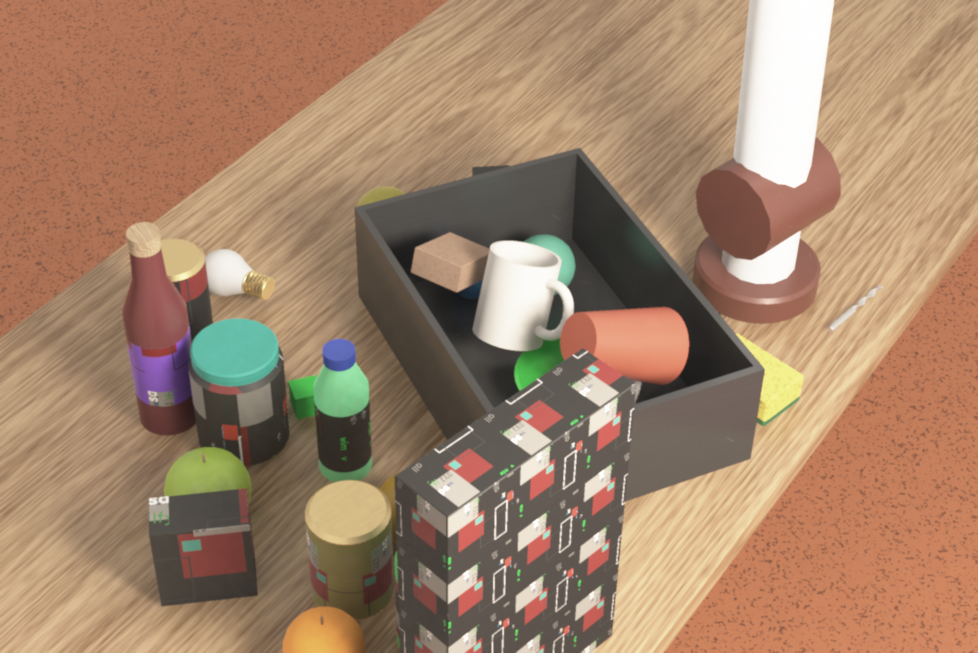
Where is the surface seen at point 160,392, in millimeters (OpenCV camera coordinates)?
(-315, 63, 1671)

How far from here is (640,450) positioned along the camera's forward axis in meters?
1.613

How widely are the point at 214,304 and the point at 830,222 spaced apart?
0.697 metres

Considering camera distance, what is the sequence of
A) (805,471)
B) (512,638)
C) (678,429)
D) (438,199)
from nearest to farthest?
(512,638), (678,429), (438,199), (805,471)

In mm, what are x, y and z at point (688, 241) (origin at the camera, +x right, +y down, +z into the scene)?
(223, -95, 1947)

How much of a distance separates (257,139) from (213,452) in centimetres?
187.7

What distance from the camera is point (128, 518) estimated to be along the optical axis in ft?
5.344

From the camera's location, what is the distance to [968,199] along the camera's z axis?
2.012 metres

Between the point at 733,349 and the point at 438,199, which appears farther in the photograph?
the point at 438,199

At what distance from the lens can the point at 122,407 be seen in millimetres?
1738

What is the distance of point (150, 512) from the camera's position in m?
1.507

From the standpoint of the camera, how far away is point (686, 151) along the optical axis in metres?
2.073

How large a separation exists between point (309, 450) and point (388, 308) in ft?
0.575

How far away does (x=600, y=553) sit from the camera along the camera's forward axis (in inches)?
56.44

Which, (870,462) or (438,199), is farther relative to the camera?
(870,462)

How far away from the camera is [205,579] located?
1.535 meters

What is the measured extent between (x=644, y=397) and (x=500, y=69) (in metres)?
0.613
